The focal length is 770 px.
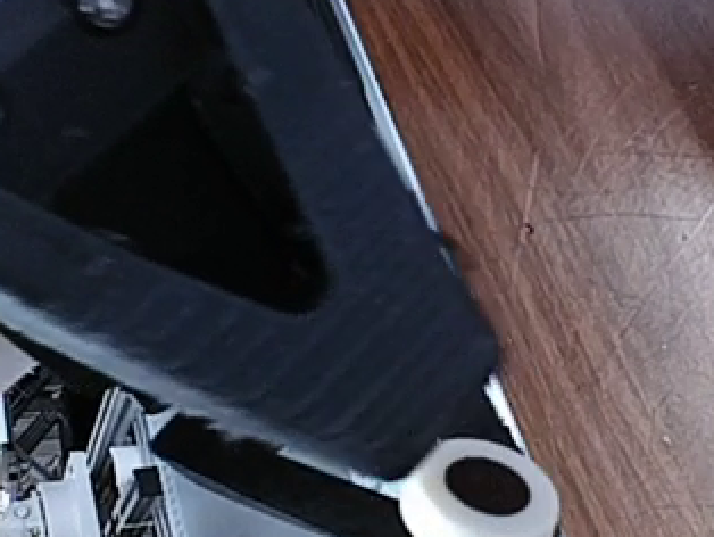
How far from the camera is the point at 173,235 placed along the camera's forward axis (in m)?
0.092

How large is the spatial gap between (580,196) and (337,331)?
201 mm

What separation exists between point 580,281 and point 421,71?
0.128 meters

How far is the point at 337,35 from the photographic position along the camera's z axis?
0.387m

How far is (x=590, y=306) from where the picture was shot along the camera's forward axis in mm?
247

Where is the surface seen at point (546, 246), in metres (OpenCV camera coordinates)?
(0.066, -0.007, 0.265)

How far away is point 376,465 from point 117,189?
1.93 inches

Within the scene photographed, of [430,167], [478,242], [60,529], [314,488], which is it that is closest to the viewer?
[314,488]

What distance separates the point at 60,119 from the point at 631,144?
18.8 centimetres

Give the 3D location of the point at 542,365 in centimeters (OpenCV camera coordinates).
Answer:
(6.6, 3.5, 26.8)

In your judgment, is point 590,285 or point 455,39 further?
point 455,39

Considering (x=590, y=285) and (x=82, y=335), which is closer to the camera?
(x=82, y=335)

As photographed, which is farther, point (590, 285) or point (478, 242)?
point (478, 242)

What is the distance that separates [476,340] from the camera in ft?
0.205

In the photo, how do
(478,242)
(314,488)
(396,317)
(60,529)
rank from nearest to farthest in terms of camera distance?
(396,317)
(314,488)
(478,242)
(60,529)

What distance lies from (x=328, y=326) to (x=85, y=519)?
97.7 centimetres

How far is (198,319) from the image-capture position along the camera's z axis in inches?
2.67

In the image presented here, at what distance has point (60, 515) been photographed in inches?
36.27

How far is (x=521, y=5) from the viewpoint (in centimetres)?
26.9

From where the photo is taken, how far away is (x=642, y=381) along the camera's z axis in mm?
228

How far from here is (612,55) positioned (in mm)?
233

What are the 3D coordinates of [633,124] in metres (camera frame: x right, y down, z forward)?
(0.086, -0.045, 0.227)
